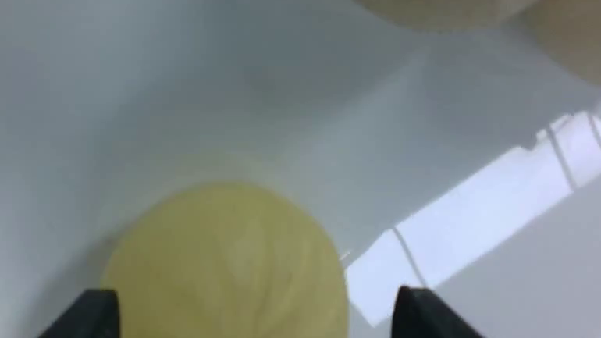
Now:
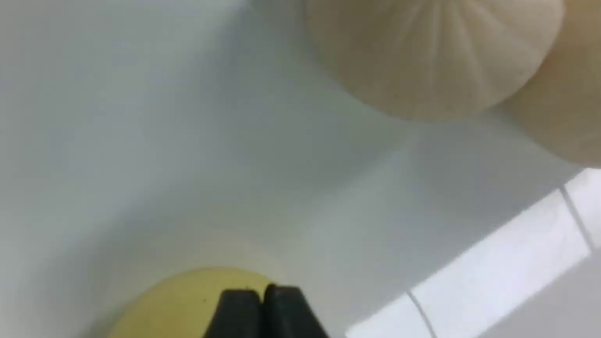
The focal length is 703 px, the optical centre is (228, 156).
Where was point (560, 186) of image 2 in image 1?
[574, 114]
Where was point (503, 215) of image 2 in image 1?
[512, 145]
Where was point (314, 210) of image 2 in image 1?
[309, 135]
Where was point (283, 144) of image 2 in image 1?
[277, 60]
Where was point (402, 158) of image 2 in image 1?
[406, 80]
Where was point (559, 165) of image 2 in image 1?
[579, 87]
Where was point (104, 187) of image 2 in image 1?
[76, 104]
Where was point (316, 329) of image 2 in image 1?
on the gripper
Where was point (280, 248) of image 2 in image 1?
[271, 176]
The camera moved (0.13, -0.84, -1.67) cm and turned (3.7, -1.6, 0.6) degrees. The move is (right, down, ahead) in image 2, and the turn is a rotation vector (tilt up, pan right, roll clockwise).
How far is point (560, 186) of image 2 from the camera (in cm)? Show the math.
In image 1: (574, 114)
Lens distortion: small
With the camera's turn undone = (574, 114) rotated by (-3.7, 1.6, -0.6) degrees = (598, 155)
Shift in x = 598 − 560 = 38 px
Pixels from centre = 598 − 228 = 370 px
Depth = (focal length × move right − pixels from centre × move ahead) / shift = (703 × 0.13 − 370 × (-1.67)) / 38 = (91.39 − (-617.9)) / 38 = 709.29 / 38 = 18.7 cm
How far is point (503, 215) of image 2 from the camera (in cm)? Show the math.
In image 1: (512, 145)
Lens distortion: small
With the camera's turn undone = (512, 145) rotated by (-3.7, 1.6, -0.6) degrees = (535, 187)
Shift in x = 535 − 503 = 32 px
Pixels from centre = 535 − 228 = 307 px
Depth = (focal length × move right − pixels from centre × move ahead) / shift = (703 × 0.13 − 307 × (-1.67)) / 32 = (91.39 − (-512.69)) / 32 = 604.08 / 32 = 18.9 cm
